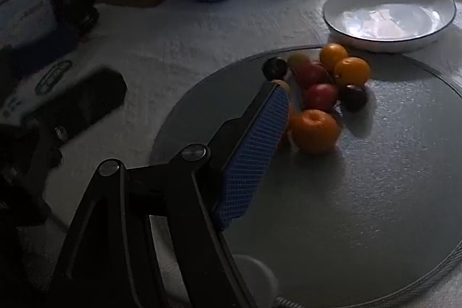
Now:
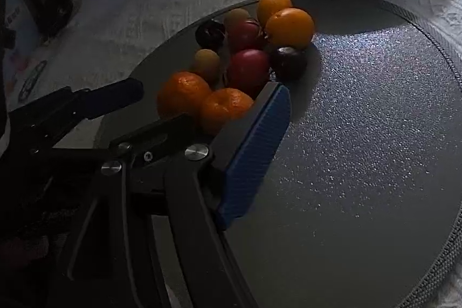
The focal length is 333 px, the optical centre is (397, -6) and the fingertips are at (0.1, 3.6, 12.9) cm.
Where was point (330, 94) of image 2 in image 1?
[384, 122]
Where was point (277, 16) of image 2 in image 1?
[345, 62]
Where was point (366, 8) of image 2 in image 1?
[401, 63]
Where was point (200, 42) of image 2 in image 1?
[266, 74]
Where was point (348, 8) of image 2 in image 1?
[388, 63]
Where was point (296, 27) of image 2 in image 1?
[360, 71]
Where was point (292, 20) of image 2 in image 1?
[357, 66]
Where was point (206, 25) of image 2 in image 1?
[273, 61]
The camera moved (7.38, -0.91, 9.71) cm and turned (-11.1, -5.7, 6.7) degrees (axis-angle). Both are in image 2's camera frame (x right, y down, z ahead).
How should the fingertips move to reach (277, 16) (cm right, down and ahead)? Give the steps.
Same point in image 1: (345, 62)
Lens distortion: small
Corrected for the turn = (345, 62) rotated by (11.1, 5.7, -6.7) degrees = (384, 0)
Disparity in x = 384 - 277 = 107 px
Pixels from centre = 384 - 397 = -13 px
Depth = (focal length * move right - pixels from centre * move ahead) / disparity = (333 * 7.38 - (-13) * 9.71) / 107 = (2457.54 - (-126.23)) / 107 = 2583.77 / 107 = 24.1 cm
Right of the camera ≈ -9.1 cm
Down from the camera ≈ 1.7 cm
From the fingertips = (right, down, depth) - fingertips = (-9.1, 1.7, 24.1) - (0.1, 3.6, 12.9) = (-9.2, -1.9, 11.2) cm
Between the fingers? no
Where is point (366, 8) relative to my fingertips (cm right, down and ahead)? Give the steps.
Same point in image 1: (401, 63)
Lens distortion: small
Corrected for the turn = (401, 63) rotated by (11.1, 5.7, -6.7) degrees = (438, -5)
Disparity in x = 438 - 366 = 72 px
Pixels from centre = 438 - 397 = 41 px
Depth = (focal length * move right - pixels from centre * move ahead) / disparity = (333 * 7.38 - 41 * 9.71) / 72 = (2457.54 - 398.11) / 72 = 2059.43 / 72 = 28.6 cm
Right of the camera = (x - centre x) * depth / focal length = (366 - 397) * 28.6 / 333 = -2.7 cm
Down from the camera = (y - centre y) * depth / focal length = (8 - (-6)) * 28.6 / 333 = 1.2 cm
From the fingertips = (right, down, depth) - fingertips = (-2.7, 1.2, 28.6) - (0.1, 3.6, 12.9) = (-2.8, -2.4, 15.7) cm
Between the fingers? no
